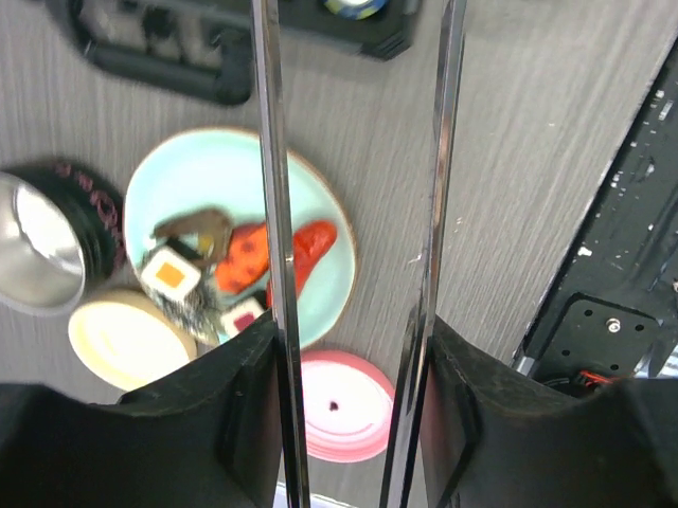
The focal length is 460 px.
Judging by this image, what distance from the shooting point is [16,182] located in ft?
1.09

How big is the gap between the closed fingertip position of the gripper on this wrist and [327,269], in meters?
0.22

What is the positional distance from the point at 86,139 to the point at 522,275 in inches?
14.52

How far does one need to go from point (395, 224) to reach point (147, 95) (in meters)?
0.21

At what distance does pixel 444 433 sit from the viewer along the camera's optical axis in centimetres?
8.6

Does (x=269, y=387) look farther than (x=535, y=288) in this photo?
No

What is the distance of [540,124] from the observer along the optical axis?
0.30m

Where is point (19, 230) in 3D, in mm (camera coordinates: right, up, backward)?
(-285, 21, -418)

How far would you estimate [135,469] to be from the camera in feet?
0.16

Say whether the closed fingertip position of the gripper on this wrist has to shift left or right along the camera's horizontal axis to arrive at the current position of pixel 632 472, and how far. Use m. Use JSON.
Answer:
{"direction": "right", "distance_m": 0.018}

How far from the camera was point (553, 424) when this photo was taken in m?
0.04

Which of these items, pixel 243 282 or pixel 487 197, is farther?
pixel 243 282

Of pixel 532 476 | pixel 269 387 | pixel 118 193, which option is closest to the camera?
pixel 532 476

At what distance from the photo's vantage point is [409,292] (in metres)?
0.38

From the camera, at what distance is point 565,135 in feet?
0.99

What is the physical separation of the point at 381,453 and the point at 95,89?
16.37 inches

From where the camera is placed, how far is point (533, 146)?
31.0 cm

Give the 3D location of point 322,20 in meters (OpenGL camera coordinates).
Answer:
(-0.009, 0.132, -0.259)

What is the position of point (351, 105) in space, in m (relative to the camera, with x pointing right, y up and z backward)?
(0.009, 0.106, -0.325)

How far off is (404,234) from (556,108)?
0.453 ft

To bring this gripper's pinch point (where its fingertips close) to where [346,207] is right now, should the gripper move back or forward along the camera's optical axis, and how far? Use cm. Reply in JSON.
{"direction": "forward", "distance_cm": 20.9}

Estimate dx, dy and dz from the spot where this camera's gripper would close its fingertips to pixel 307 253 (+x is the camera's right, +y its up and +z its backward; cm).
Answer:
(-2.7, 1.9, -19.3)

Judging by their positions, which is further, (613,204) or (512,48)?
(613,204)

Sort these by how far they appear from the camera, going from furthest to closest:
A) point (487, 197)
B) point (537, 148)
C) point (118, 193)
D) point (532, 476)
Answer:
1. point (118, 193)
2. point (487, 197)
3. point (537, 148)
4. point (532, 476)

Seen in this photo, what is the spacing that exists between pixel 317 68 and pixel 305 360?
0.24 metres

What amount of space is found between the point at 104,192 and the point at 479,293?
316mm

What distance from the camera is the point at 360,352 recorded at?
0.41 m
